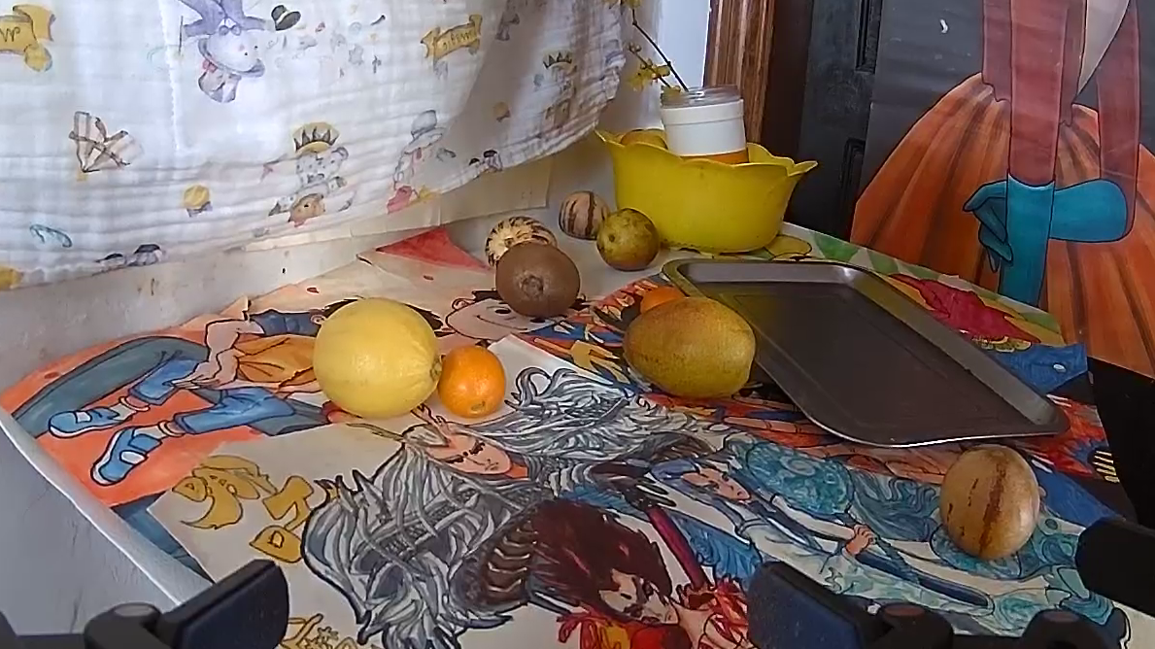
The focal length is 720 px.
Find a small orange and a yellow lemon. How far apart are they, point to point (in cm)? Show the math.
Small orange: at (471, 387), depth ~ 33.2 cm
Yellow lemon: at (374, 352), depth ~ 31.0 cm
Difference in the image plane ~ 4.4 cm
Depth difference = 33.2 - 31.0 = 2.2 cm
Straight-line distance = sqrt(difference in the image plane**2 + depth difference**2) = sqrt(4.4**2 + 2.2**2) = 4.9 cm
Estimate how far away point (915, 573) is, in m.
0.252
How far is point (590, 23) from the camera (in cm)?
62.0
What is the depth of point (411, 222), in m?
0.527
